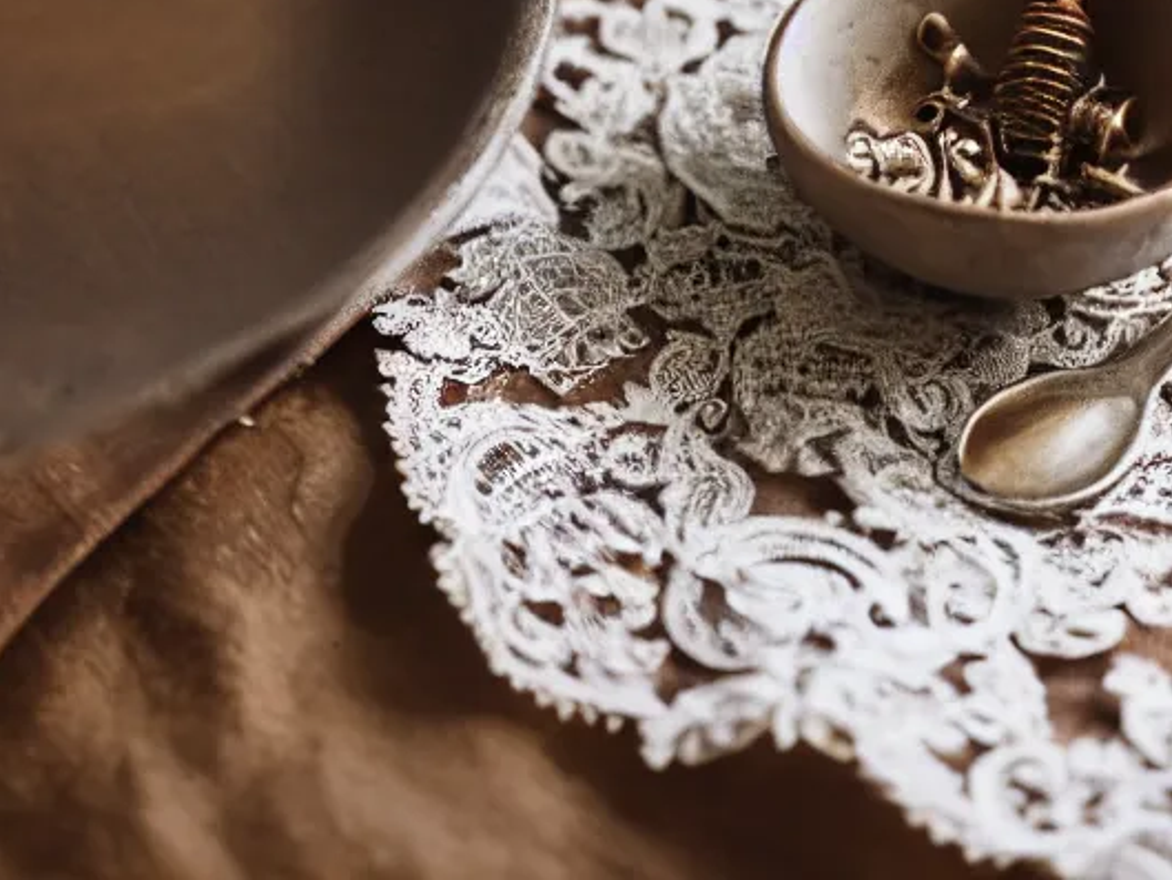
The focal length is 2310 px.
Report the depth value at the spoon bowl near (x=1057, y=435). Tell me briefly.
Approximately 45.2 cm.
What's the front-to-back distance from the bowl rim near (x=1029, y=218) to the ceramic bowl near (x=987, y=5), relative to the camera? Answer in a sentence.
The ceramic bowl near (x=987, y=5) is farther by 6.9 cm.
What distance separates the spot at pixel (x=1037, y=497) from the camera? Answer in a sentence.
Its depth is about 44.5 cm.
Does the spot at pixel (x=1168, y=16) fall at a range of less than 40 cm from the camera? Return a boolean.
False
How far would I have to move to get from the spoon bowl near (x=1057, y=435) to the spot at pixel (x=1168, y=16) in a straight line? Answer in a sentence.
The distance is about 9.7 cm.
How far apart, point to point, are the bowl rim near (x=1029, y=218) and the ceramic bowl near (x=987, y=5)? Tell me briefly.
Estimated: 8.5 cm.
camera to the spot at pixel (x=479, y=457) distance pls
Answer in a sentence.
That's 45.8 cm.
